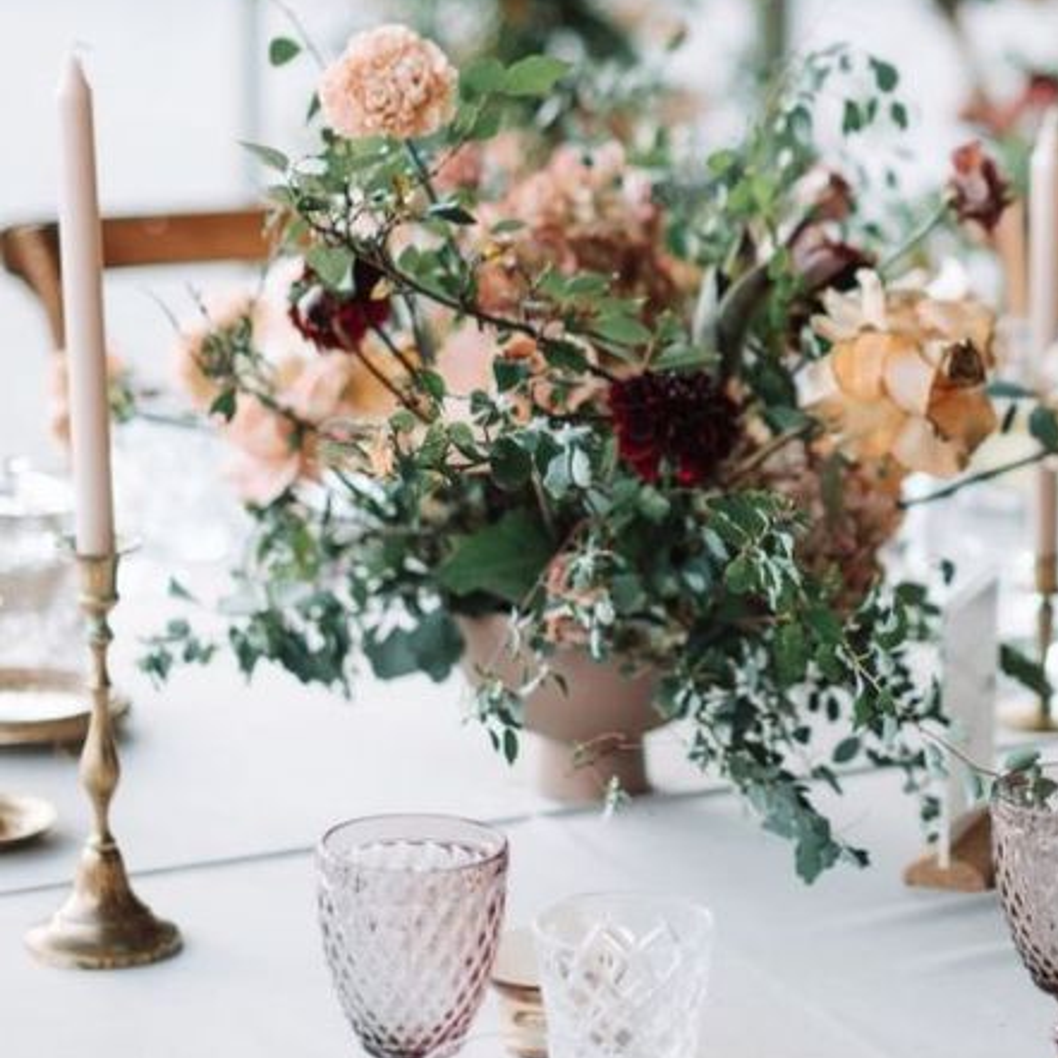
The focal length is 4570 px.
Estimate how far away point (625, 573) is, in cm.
223.4
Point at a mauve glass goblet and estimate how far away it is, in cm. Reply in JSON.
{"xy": [405, 968], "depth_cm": 192.7}
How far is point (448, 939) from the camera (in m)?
1.932
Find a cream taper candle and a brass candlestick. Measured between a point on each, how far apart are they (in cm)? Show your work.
Cream taper candle: pixel (82, 314), depth ~ 213.7 cm
Brass candlestick: pixel (99, 867), depth ~ 219.3 cm
Difference across the image ~ 26.3 cm
Depth difference = 219.3 - 213.7 = 5.6 cm
Straight-line distance = sqrt(difference across the image**2 + depth difference**2) = sqrt(26.3**2 + 5.6**2) = 26.9 cm
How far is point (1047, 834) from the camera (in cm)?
199.1
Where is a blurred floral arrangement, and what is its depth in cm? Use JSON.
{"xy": [616, 405], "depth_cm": 219.7}
